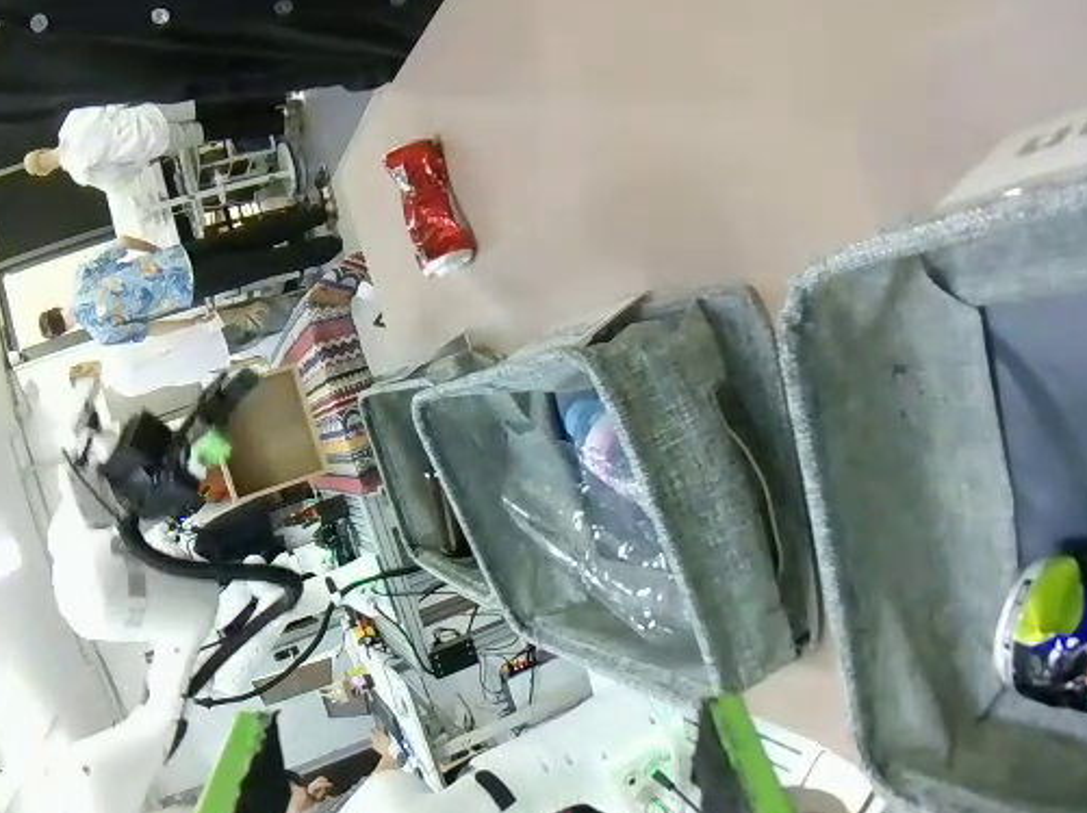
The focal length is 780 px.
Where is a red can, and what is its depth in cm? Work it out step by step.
Position in the image: (428, 207)
Edge pixels: (405, 216), (456, 198)
Size in pixels = √((456 − 405)² + (216 − 198)²) = 54 px
Physical size ≈ 5.0 cm
Distance from the camera = focal length × physical size ÷ size in pixels = 780 × 5.0 ÷ 54 = 72.2 cm
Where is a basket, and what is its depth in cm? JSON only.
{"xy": [910, 417], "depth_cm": 29.5}
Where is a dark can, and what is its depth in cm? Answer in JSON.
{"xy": [1083, 640], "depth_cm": 21.5}
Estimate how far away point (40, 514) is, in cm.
494.7
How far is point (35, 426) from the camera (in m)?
5.151
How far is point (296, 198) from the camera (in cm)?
425.7
